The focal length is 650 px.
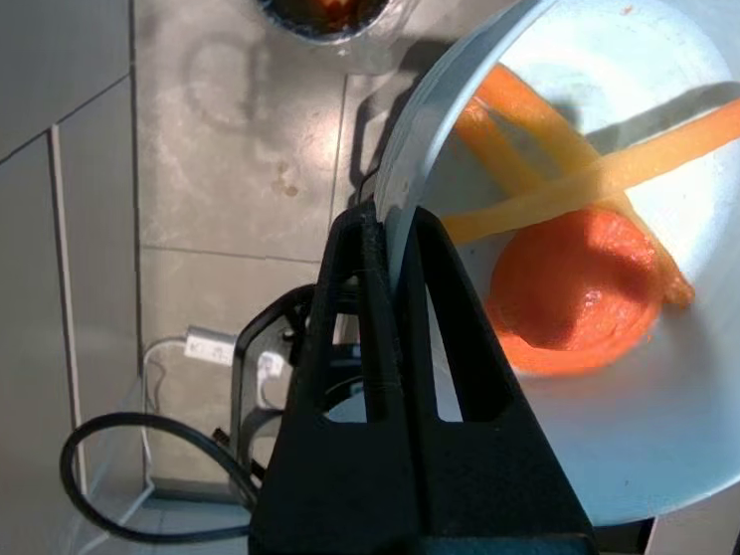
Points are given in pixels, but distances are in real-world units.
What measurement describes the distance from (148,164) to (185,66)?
0.202m

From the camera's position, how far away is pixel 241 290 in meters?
1.330

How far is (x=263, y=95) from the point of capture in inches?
45.18

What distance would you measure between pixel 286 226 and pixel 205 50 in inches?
14.25

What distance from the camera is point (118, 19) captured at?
914mm

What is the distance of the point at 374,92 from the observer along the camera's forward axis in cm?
116.0

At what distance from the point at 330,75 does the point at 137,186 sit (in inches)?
16.70

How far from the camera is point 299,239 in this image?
1285 millimetres

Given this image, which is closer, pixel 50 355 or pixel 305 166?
pixel 50 355

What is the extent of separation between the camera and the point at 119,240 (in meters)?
1.053

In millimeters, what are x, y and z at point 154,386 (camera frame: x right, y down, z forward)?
(-486, 245, 1437)

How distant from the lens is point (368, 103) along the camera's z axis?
1169mm

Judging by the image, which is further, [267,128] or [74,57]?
[267,128]

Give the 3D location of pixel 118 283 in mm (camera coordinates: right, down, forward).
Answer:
(-426, 11, 1072)

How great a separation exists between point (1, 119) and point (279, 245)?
0.721m

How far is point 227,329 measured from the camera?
4.484 ft
